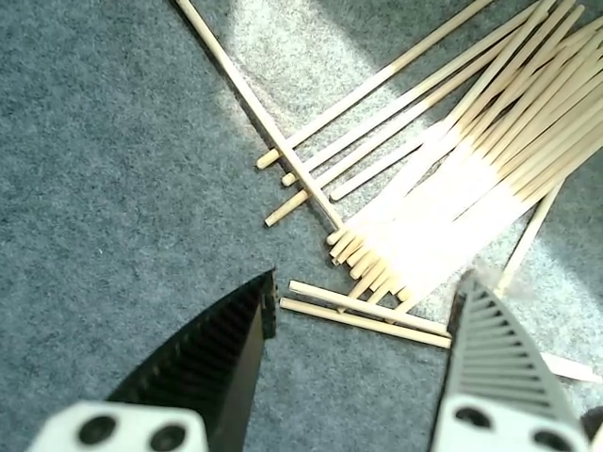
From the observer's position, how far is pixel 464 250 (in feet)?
0.792

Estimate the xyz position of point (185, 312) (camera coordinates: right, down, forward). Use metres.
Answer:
(-0.070, 0.054, 0.257)

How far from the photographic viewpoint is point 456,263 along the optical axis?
24.1 centimetres

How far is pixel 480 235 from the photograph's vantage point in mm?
242

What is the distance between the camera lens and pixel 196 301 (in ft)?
0.842

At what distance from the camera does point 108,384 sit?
254 millimetres

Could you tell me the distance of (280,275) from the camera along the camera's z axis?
251 millimetres

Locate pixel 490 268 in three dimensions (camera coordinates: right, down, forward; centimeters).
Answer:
(10.9, 2.7, 24.5)

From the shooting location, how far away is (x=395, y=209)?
0.808ft

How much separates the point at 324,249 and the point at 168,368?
168 mm

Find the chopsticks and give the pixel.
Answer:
(452,198)

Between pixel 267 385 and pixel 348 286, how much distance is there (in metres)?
0.075

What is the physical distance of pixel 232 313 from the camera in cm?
11.2
